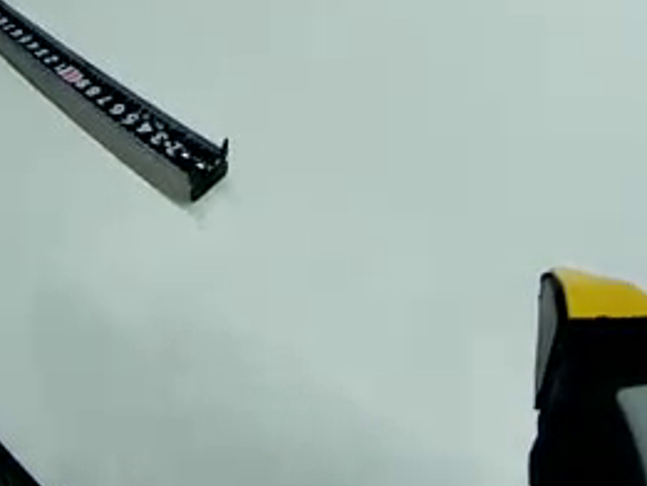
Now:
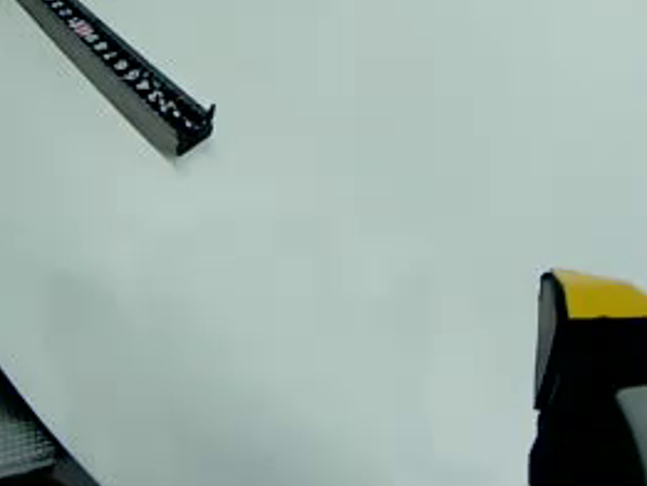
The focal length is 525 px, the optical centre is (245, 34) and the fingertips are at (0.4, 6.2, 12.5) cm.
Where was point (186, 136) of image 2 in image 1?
[199, 180]
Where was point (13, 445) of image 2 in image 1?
out of view
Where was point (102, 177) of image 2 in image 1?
[110, 225]
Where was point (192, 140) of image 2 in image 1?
[206, 182]
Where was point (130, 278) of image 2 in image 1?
[143, 324]
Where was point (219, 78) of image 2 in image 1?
[223, 113]
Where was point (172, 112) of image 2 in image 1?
[180, 154]
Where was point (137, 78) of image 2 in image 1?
[137, 121]
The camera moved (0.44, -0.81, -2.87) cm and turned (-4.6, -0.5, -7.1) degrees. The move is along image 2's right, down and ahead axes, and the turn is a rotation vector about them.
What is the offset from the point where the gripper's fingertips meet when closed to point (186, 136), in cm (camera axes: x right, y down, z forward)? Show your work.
Same point in image 1: (199, 180)
Lens distortion: small
Without the rotation = (199, 180) rotated by (4.6, 0.5, 7.1) degrees = (190, 129)
Parallax in y = 129 − 136 = -7 px, too small to triangulate
Depth by eye ≈ 25.9 cm
Right of the camera = (x − centre x) × depth ÷ focal length = (186 − 245) × 25.9 ÷ 525 = -2.9 cm
Down from the camera = (y − centre y) × depth ÷ focal length = (136 − 34) × 25.9 ÷ 525 = 5.0 cm
From the fingertips = (right, down, depth) − fingertips = (-2.9, 5.0, 25.9) − (0.4, 6.2, 12.5) = (-3.3, -1.2, 13.4) cm
Is that point where the fingertips would close? no
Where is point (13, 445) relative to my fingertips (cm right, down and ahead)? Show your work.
Same point in image 1: out of view, so can't triangulate
Depth by eye ≈ 13.9 cm
Right of the camera ≈ -8.8 cm
Down from the camera ≈ 15.6 cm
From the fingertips = (right, down, depth) − fingertips = (-8.8, 15.6, 13.9) − (0.4, 6.2, 12.5) = (-9.2, 9.4, 1.4) cm
Is that point where the fingertips would close? no
